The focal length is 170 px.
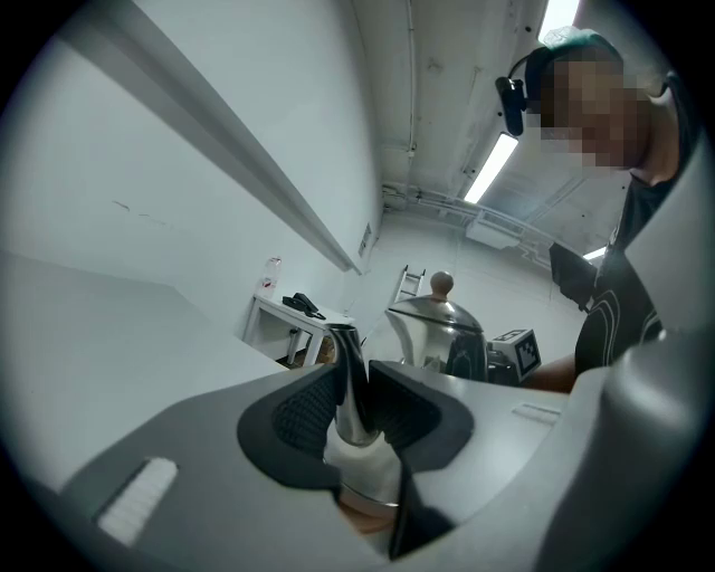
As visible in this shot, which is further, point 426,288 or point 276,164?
point 426,288

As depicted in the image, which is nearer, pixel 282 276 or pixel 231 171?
pixel 231 171

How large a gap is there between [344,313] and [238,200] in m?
2.771

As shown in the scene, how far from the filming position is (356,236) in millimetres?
2351

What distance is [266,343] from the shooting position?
135.3 centimetres

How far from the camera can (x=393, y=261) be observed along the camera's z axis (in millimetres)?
3400

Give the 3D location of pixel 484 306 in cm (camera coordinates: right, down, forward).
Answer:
(260.0, 45.1, 291.7)

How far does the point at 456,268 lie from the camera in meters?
3.133

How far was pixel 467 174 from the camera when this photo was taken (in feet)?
6.337

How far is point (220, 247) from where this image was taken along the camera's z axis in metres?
0.723

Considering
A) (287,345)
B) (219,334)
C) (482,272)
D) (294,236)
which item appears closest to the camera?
(219,334)

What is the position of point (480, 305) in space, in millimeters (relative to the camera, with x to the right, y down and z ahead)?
(2524, 427, 2934)

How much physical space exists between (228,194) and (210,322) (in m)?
0.639

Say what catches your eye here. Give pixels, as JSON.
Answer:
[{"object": "thin steel spout", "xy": [349, 385]}]

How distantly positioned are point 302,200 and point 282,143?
0.404m

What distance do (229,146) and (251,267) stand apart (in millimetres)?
695

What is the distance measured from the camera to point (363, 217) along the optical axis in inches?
92.99

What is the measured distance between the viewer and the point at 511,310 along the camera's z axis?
9.115ft
